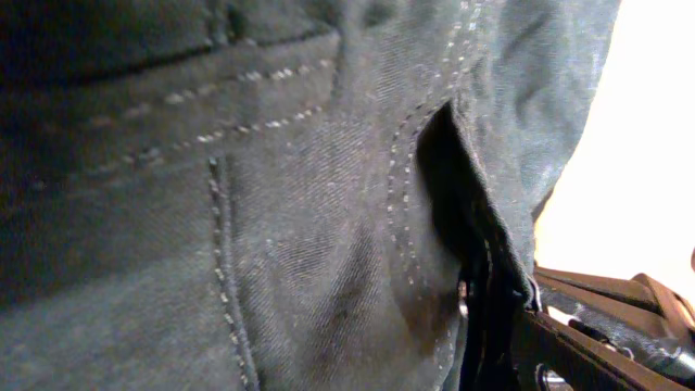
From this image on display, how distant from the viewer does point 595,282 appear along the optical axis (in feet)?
0.572

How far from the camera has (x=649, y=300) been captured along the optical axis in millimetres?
164

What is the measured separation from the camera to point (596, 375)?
0.215 ft

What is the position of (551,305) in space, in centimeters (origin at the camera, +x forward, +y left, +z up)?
(16.5, -9.5, -5.1)

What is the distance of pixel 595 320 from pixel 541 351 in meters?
0.096

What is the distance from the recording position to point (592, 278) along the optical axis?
7.06 inches

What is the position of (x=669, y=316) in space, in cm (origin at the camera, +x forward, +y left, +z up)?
(15.6, -14.3, -5.3)

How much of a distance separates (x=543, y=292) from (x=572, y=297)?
0.040 feet

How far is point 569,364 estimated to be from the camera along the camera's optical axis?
73 millimetres

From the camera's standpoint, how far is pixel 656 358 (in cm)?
14.1

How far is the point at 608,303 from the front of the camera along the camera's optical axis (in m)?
0.160

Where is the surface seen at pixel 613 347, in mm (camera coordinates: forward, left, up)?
(150, -113, -64)

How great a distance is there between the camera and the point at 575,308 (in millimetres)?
159

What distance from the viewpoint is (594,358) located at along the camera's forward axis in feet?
0.219
